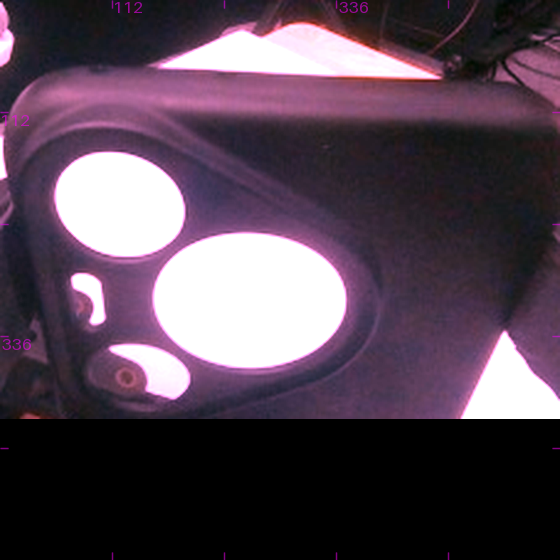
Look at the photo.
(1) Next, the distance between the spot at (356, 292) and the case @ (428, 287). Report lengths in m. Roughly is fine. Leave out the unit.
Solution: 0.01
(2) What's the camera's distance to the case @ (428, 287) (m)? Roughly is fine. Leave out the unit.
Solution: 0.08
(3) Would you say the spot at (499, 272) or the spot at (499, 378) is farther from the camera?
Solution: spot at (499, 378)
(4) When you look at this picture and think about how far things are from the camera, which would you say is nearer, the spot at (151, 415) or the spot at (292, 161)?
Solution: spot at (292, 161)
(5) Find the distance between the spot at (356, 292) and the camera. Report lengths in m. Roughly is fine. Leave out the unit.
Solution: 0.08
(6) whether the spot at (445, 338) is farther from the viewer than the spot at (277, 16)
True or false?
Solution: False
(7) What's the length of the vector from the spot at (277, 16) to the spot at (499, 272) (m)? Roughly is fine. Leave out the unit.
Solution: 1.57
